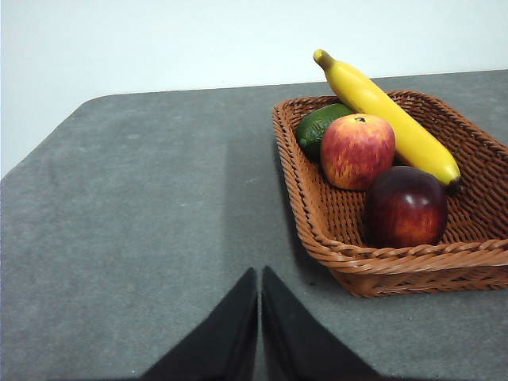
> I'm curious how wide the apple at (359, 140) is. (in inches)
I'd say 2.6 inches.
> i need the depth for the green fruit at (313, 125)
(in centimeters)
It's about 39.1 centimeters away.
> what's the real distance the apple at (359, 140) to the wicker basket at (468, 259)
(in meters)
Just about 0.146 meters.
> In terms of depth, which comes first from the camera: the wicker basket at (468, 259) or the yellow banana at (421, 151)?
It looks like the wicker basket is nearer.
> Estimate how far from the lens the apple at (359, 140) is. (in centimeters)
Close to 32.1 centimeters.
